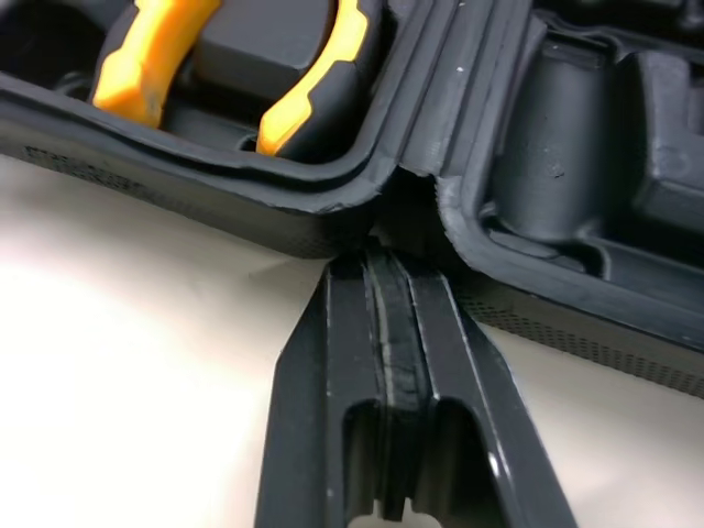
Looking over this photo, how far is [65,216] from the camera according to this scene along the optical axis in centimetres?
10.5

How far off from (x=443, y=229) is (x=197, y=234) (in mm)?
61

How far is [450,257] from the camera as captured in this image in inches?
2.73

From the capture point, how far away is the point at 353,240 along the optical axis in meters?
0.078

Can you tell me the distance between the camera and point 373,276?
69 mm

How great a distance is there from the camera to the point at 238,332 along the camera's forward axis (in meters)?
0.094

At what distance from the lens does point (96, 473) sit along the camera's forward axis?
8.6 centimetres

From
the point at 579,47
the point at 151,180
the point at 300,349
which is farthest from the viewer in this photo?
the point at 579,47

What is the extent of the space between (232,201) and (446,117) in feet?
0.135

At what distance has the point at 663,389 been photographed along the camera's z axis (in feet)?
0.285

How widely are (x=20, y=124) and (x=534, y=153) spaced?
0.355ft

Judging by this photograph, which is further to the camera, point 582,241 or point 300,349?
point 582,241

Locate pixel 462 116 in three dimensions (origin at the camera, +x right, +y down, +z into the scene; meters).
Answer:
(0.020, -0.027, 0.079)

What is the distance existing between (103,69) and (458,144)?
0.070 metres

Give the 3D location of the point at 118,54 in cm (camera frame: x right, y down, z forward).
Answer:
(-4.6, -4.1, 8.5)

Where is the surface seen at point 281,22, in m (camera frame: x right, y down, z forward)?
(-0.016, -0.055, 0.099)

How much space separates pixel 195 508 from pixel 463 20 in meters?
0.112

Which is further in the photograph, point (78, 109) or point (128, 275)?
point (128, 275)

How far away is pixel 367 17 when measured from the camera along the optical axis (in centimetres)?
9.2

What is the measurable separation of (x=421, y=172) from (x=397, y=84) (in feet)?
0.066

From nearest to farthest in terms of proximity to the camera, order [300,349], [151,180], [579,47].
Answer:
[300,349] → [151,180] → [579,47]

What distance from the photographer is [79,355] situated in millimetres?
94

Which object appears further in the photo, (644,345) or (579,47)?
(579,47)
